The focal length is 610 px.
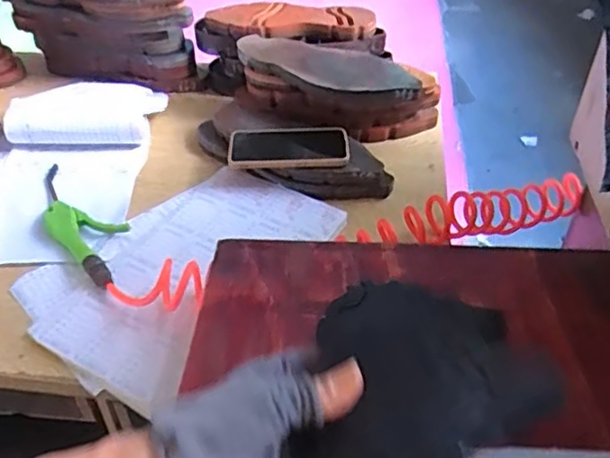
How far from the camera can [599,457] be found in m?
0.42

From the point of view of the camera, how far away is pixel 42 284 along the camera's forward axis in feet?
2.36

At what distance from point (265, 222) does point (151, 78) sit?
0.41 meters

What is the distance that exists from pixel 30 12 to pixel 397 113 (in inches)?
24.41

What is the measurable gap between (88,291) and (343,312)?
13.30 inches

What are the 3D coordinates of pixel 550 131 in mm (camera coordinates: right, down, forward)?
(952, -378, 2338)

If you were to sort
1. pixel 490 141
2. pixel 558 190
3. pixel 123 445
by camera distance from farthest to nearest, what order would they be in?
pixel 490 141, pixel 558 190, pixel 123 445

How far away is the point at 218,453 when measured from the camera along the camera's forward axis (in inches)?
12.40

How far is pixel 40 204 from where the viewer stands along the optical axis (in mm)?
828

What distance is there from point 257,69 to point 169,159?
18.9 centimetres

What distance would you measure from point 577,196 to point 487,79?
6.094 ft

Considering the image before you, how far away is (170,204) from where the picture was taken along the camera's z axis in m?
0.83

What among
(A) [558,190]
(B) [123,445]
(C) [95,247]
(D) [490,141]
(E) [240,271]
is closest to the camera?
(B) [123,445]

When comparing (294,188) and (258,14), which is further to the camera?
(258,14)

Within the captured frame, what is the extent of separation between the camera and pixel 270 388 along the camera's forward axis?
337 millimetres

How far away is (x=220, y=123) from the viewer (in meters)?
0.92

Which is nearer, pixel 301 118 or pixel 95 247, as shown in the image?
pixel 95 247

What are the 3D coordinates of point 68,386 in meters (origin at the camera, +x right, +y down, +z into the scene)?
(-0.247, 0.164, 0.634)

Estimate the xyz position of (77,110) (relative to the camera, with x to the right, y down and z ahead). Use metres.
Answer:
(-0.356, -0.186, 0.956)

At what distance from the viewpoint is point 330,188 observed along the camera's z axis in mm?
832

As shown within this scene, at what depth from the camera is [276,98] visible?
0.94 meters

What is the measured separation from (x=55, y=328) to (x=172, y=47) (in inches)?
21.28

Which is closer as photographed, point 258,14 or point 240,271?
point 240,271
